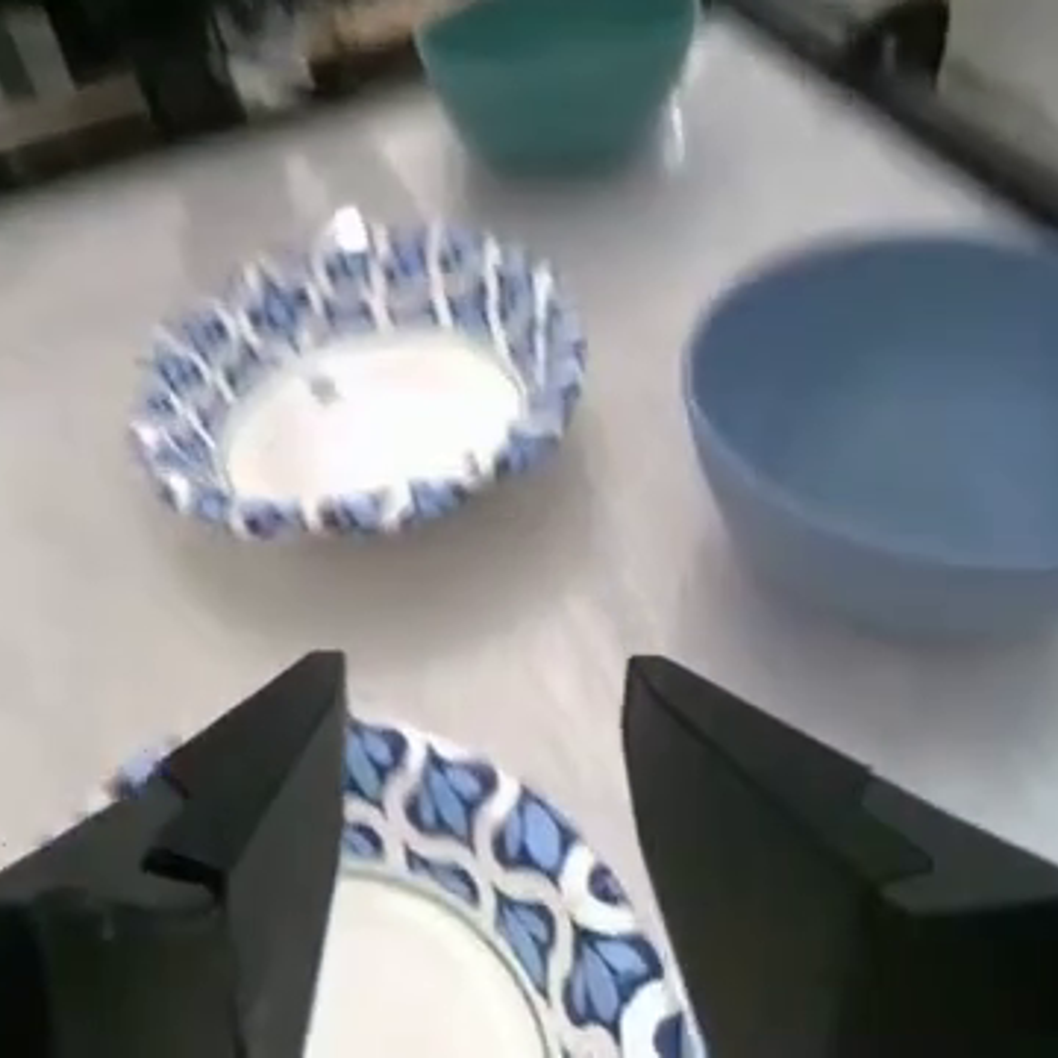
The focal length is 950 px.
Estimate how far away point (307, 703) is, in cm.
8.8
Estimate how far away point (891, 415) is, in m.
0.346
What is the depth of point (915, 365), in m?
0.350
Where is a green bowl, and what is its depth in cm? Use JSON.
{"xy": [553, 72], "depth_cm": 51.3}
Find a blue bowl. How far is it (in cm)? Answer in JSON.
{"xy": [974, 401], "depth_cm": 33.6}
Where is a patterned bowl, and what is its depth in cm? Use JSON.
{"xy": [365, 383], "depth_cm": 44.0}
